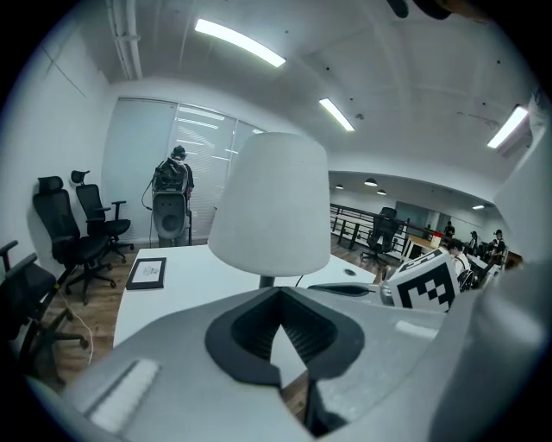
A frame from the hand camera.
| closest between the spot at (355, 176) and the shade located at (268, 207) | the shade located at (268, 207) |
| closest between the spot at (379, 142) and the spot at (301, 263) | the spot at (301, 263) |
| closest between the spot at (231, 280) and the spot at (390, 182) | the spot at (231, 280) |
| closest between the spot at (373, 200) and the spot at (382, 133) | the spot at (382, 133) |
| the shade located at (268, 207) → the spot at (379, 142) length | 13.1 ft |
